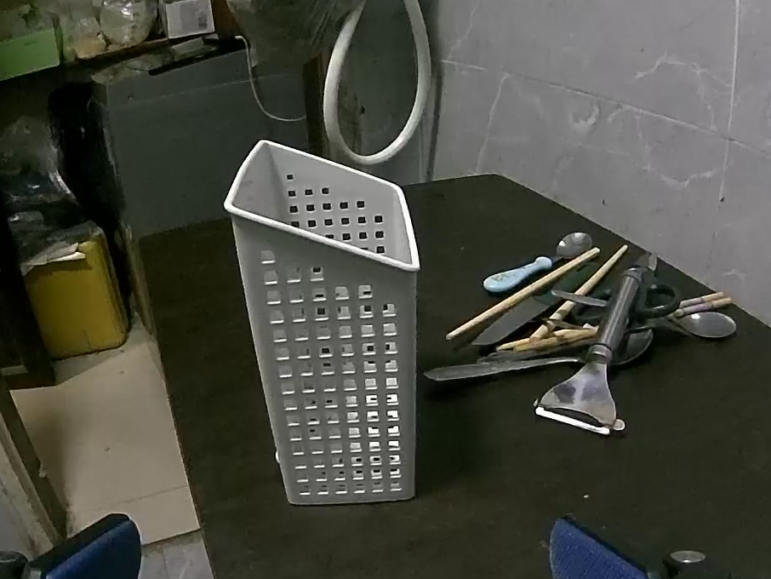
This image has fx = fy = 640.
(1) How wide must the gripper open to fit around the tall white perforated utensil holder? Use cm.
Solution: 7.8 cm
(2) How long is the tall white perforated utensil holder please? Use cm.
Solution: 21.0 cm
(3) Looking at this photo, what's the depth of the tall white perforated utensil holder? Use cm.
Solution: 29.4 cm
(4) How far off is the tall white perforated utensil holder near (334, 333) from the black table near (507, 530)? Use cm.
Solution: 14.9 cm
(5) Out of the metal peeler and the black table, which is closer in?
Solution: the black table
